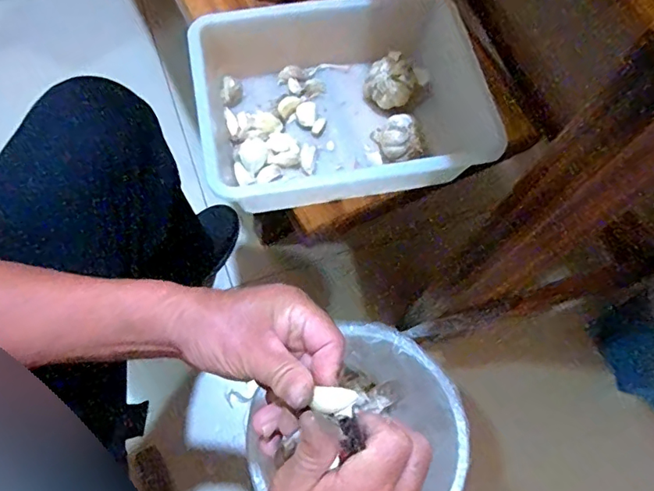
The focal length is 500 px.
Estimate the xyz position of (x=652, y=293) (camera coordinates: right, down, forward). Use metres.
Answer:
(0.513, 0.076, 0.807)

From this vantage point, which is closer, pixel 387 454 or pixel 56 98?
pixel 387 454

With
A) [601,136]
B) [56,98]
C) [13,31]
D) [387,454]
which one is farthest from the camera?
[13,31]

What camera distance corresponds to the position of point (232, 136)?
20.01 inches

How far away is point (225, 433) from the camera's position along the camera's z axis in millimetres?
793

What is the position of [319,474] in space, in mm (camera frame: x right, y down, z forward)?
(-4, 125, 278)

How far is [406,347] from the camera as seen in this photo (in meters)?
0.59

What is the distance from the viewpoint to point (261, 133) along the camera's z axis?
0.51 metres

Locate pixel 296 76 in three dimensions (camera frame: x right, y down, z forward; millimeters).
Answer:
(-34, -183, 544)

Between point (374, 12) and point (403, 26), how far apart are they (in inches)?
1.44

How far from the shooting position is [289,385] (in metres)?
0.29

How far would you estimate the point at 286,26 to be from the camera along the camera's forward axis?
51.1cm

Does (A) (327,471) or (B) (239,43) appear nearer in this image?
(A) (327,471)

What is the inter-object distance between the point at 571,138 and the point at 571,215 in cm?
12.8

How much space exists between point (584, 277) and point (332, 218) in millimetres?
568

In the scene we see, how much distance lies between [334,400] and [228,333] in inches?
3.01

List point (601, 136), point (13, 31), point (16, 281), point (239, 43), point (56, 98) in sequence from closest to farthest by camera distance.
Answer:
point (16, 281) < point (56, 98) < point (239, 43) < point (601, 136) < point (13, 31)

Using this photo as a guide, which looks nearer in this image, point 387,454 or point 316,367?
point 387,454

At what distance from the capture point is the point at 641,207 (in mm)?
804

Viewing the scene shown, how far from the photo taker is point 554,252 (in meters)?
0.88

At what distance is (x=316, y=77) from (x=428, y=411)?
1.352ft

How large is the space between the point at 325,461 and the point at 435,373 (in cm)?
32.9

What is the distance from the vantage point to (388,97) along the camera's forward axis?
51.7 centimetres
